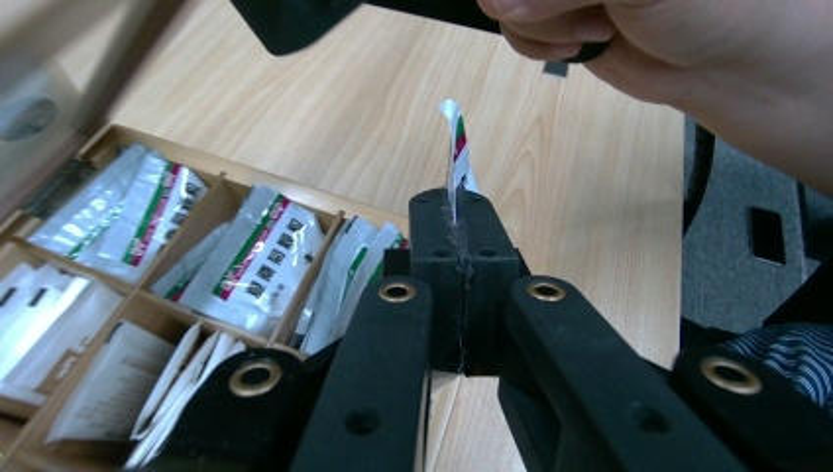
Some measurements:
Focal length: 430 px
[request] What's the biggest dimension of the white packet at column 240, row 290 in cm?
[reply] 6.5cm
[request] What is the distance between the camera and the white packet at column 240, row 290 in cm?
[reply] 19.5cm
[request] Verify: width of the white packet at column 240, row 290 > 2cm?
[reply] yes
